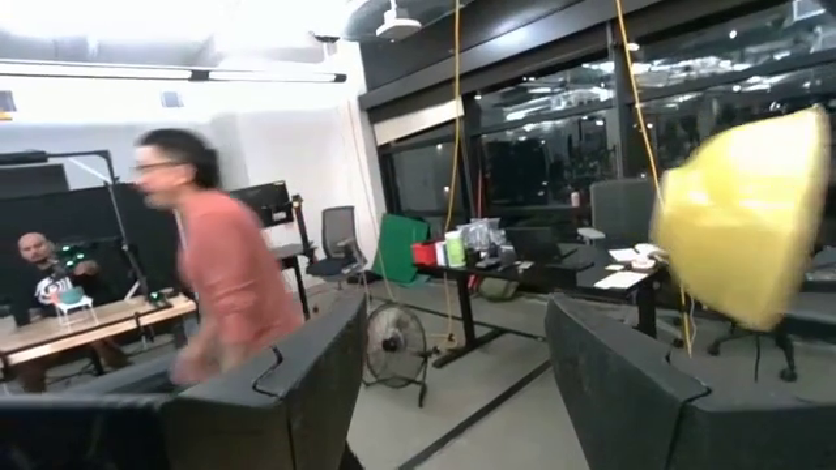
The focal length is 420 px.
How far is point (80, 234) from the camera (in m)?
3.053
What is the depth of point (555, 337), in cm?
10.0
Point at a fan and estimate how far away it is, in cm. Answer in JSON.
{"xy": [399, 354], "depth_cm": 299.6}
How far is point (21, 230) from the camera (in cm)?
280.1
